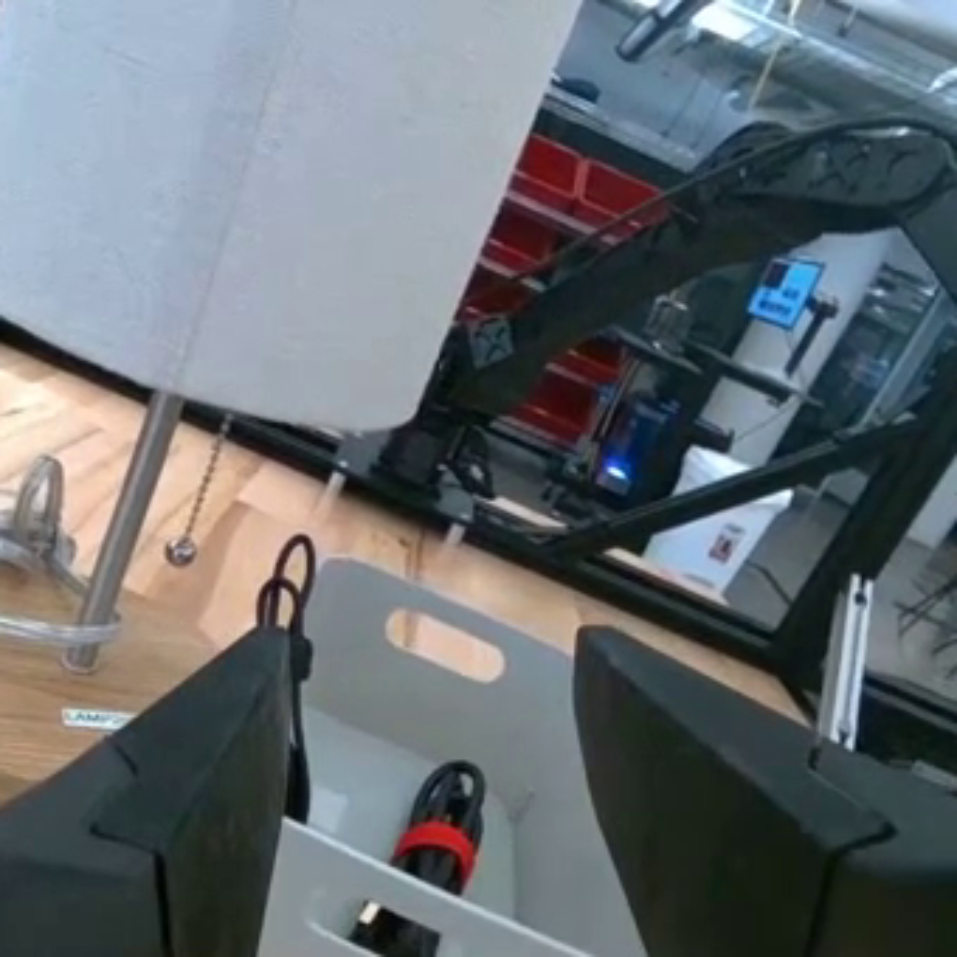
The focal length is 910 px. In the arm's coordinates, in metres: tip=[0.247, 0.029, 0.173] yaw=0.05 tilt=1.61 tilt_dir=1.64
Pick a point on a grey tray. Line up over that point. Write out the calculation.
Grey tray: at (432, 817)
Where the gripper would land: below the image
Gap right in the image: about 0.087 m
Gap up in the image: about 0.215 m
Image right, in the arm's axes = (cos(yaw), sin(yaw)) = (cos(0.05), sin(0.05)) = (0.999, 0.050)
Image up, in the arm's axes = (-sin(yaw), cos(yaw)) = (-0.050, 0.999)
Move = gap right * image right + gap up * image up = 0.087 * (0.999, 0.050) + 0.215 * (-0.050, 0.999) = (0.076, 0.219) m
Target = tip + move = (0.247, 0.029) + (0.076, 0.219) = (0.323, 0.248) m
Distance to move = sqrt(0.076^2 + 0.219^2) = 0.232 m
Lined up before moving (within 0.02 m)? 0.232 >= 0.02, so no
